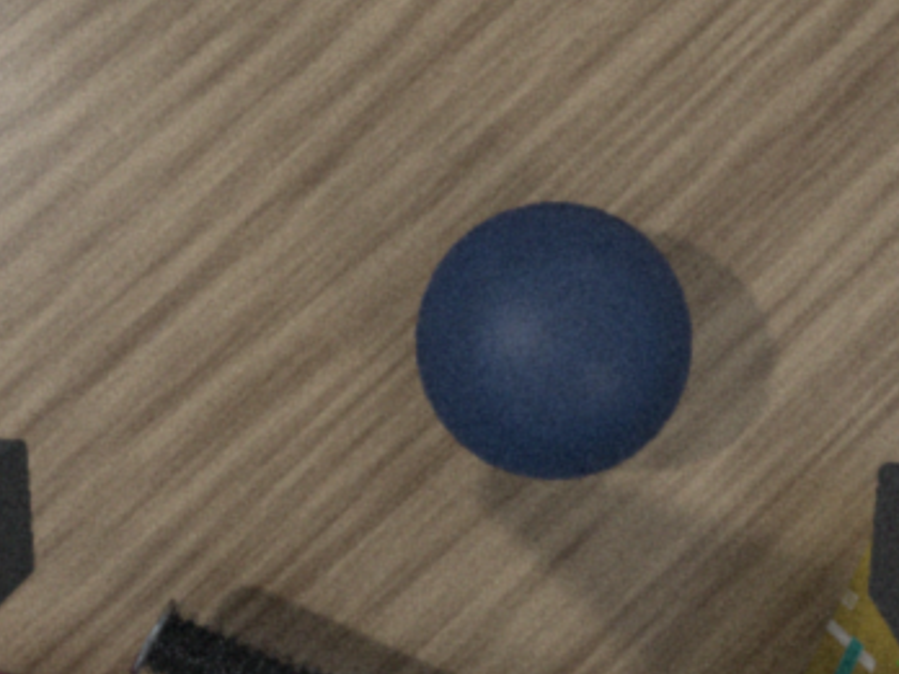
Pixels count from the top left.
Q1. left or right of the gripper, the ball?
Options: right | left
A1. right

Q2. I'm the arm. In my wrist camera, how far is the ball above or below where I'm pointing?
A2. Up: 0.9 centimetres.

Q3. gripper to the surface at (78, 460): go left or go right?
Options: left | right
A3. left

